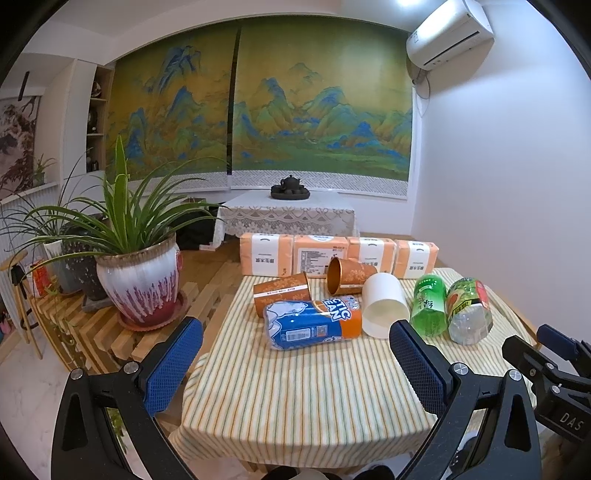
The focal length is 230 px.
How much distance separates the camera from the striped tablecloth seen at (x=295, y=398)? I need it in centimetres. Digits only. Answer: 22.2
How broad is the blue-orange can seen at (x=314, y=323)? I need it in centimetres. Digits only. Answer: 5.9
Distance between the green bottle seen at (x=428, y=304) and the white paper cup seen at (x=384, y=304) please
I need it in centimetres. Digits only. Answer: 8.4
